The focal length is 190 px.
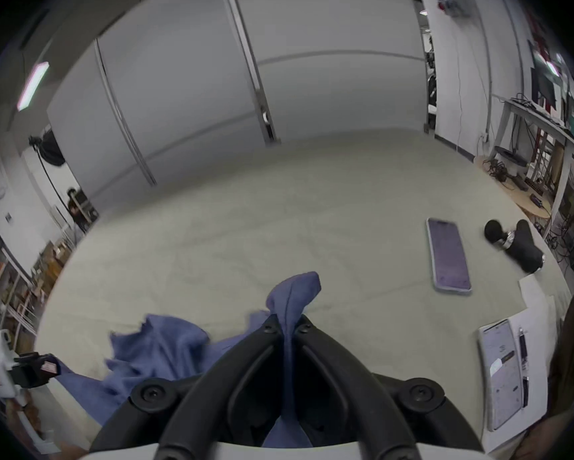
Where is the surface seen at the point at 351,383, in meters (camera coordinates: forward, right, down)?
(0.050, 0.023, 0.054)

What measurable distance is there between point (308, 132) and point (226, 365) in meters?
1.199

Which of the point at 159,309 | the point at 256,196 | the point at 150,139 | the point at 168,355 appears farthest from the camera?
the point at 150,139

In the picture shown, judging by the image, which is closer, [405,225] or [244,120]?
[405,225]

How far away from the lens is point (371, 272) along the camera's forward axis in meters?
0.277

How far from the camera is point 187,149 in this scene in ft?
3.597

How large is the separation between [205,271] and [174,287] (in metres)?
0.082

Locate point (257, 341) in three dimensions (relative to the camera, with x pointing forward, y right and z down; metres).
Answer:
(0.078, -0.014, 0.052)

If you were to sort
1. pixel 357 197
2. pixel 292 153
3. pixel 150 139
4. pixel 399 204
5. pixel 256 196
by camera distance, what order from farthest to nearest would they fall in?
1. pixel 150 139
2. pixel 292 153
3. pixel 256 196
4. pixel 357 197
5. pixel 399 204

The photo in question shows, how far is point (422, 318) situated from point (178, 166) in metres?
1.486

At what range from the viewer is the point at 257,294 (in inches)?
11.63

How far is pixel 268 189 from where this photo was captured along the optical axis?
0.531m

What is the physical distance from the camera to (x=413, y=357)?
170mm

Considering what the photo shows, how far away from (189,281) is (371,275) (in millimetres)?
344

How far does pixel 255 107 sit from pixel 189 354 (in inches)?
45.87

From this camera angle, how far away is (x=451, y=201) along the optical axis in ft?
1.126

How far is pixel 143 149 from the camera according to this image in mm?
1040

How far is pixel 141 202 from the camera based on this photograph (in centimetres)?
81.1

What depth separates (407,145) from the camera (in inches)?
23.68

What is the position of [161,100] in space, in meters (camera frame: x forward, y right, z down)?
(0.862, -0.804, -0.847)

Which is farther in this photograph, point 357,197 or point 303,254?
point 357,197

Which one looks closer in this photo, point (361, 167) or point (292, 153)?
point (361, 167)

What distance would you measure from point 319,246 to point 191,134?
1166mm
